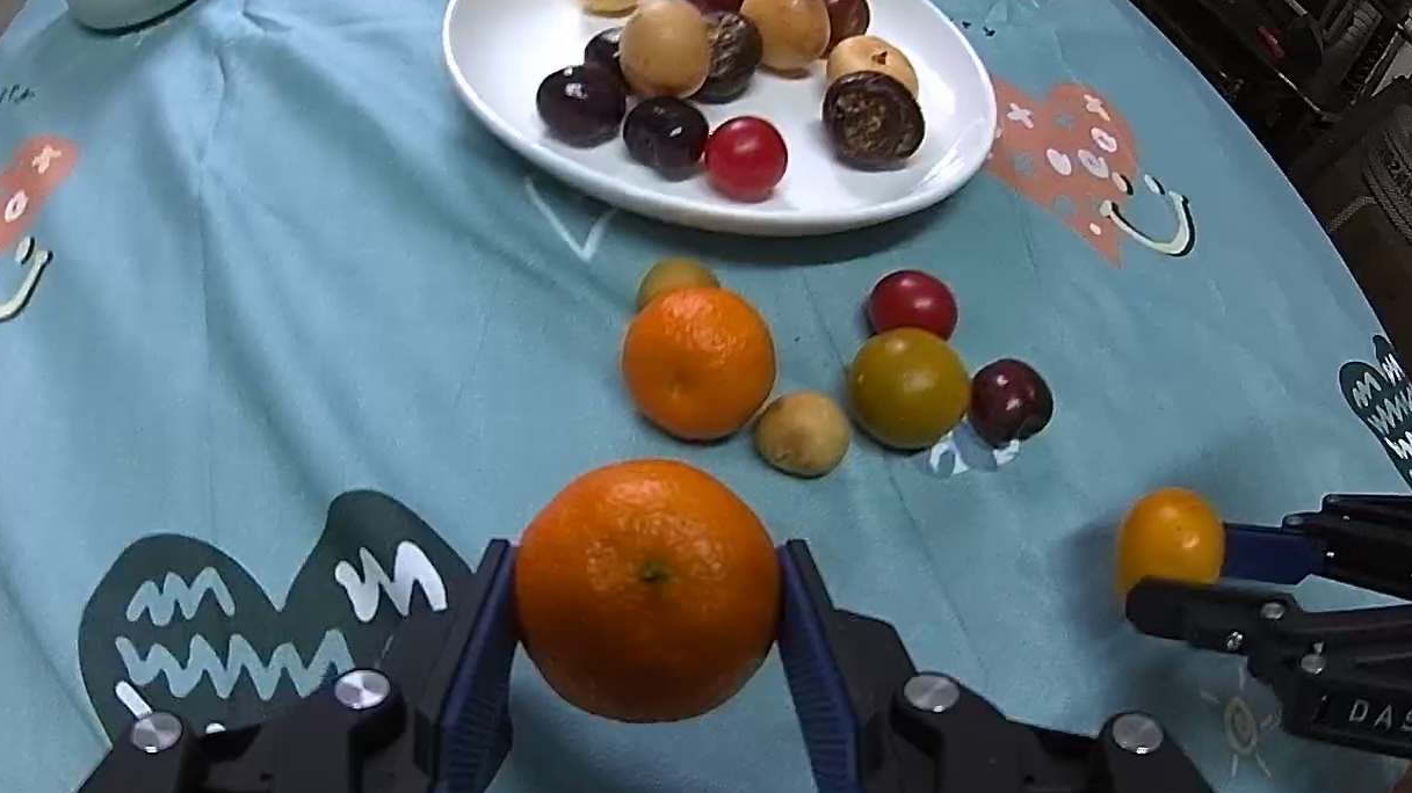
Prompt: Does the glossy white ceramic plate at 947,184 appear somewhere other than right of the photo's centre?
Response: no

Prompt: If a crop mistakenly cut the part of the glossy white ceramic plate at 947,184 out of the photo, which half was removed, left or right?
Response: right

